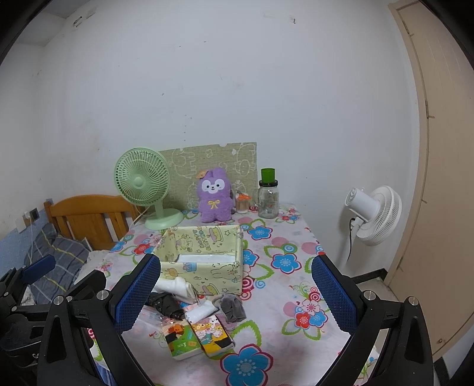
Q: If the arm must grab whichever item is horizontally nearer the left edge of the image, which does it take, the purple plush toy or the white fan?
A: the purple plush toy
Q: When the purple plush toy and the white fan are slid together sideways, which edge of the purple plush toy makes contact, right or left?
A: right
